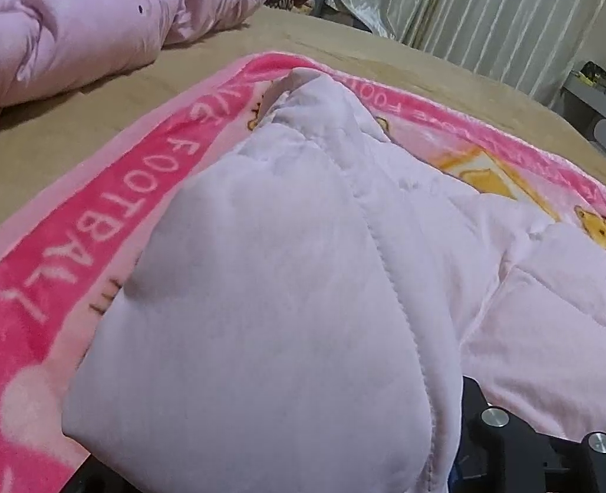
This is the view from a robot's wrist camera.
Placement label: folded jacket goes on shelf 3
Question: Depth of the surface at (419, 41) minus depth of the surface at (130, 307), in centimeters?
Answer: 218 cm.

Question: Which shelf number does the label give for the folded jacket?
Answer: Shelf 3

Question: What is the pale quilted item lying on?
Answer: It is lying on a pink blanket with printed lettering.

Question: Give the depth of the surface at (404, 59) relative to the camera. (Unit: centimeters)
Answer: 111 cm.

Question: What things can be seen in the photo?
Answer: Pale quilted garment, printed blanket, pink bedding, curtain, black gripper

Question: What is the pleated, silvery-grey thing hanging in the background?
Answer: A curtain

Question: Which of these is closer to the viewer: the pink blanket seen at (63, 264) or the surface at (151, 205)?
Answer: The pink blanket seen at (63, 264).

